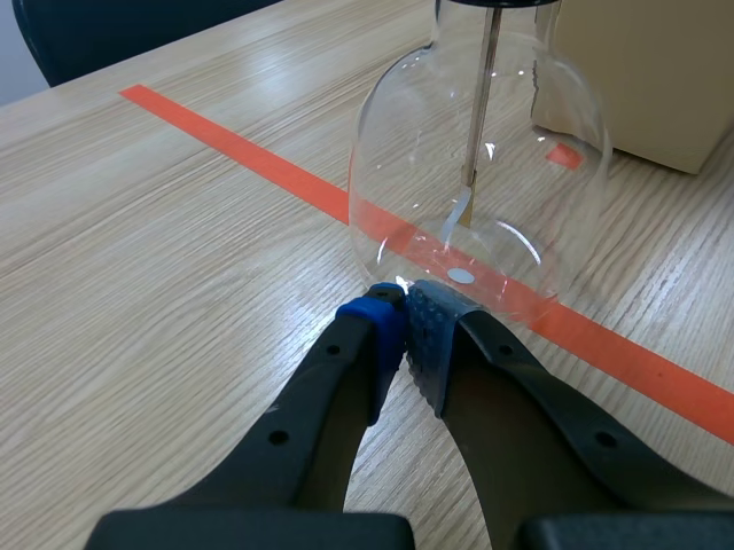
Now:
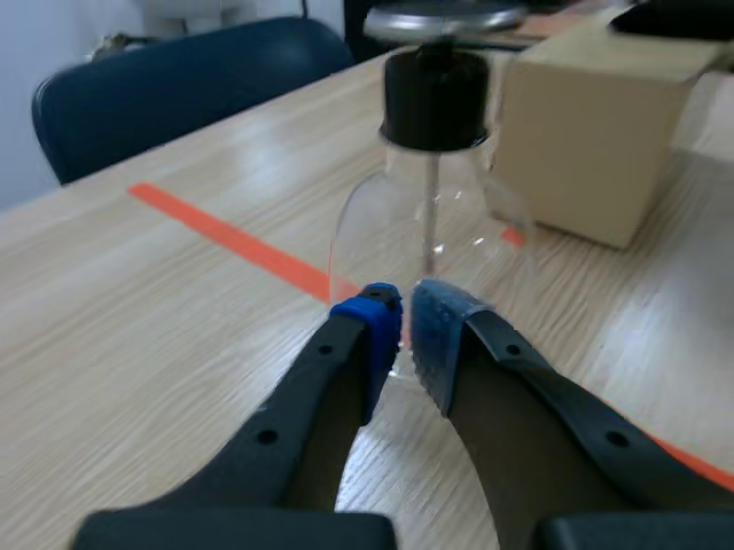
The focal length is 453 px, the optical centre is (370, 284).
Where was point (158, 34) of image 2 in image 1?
out of view
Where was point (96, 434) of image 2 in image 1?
[83, 356]
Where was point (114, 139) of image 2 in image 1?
[107, 37]
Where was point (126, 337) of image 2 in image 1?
[118, 252]
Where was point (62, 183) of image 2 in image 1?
[51, 86]
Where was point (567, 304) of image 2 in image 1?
[623, 233]
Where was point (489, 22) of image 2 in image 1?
out of view
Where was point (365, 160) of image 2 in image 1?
[390, 68]
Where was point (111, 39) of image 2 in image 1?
out of view
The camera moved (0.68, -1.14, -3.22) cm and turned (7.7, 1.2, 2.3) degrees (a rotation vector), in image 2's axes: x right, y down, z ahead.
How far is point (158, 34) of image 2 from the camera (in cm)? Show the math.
In image 1: out of view, so can't triangulate
Estimated depth ≈ 235.4 cm
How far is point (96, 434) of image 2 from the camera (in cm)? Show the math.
In image 1: (83, 356)
Lens distortion: small
Without the rotation = (83, 356) rotated by (-7.7, -1.2, -2.3) degrees = (64, 434)
Disparity in x = 64 - 96 = -32 px
Pixels from centre = 64 - 370 = -306 px
Depth = (focal length × move right - pixels from centre × move ahead) / disparity = (453 × 0.68 - (-306) × (-3.22)) / (-32) = (308.04 - 985.32) / (-32) = -677.28 / (-32) = 21.2 cm
